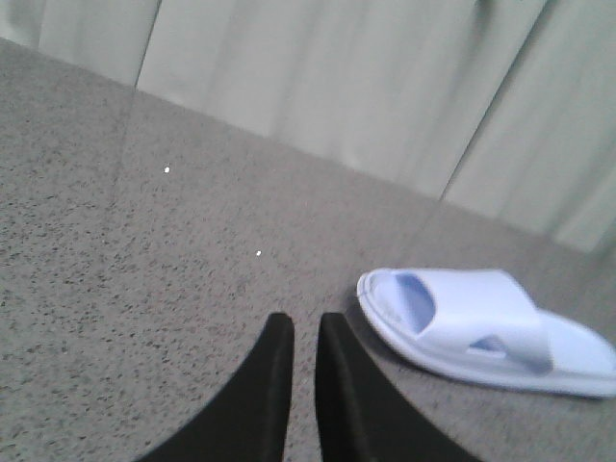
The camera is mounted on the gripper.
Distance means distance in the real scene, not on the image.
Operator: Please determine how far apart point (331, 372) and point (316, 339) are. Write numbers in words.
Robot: two hundred thirty-five millimetres
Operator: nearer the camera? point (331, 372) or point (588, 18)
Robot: point (331, 372)
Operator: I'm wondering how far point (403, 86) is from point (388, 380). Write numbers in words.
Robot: five hundred sixty-four millimetres
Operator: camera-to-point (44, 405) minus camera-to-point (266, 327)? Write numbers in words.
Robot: one hundred twelve millimetres
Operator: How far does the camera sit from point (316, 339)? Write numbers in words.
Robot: three hundred twenty millimetres
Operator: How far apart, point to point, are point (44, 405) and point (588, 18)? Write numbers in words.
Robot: six hundred seventy-one millimetres
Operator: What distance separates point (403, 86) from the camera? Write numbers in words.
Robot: six hundred five millimetres
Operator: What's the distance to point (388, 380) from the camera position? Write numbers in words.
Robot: eighty-four millimetres
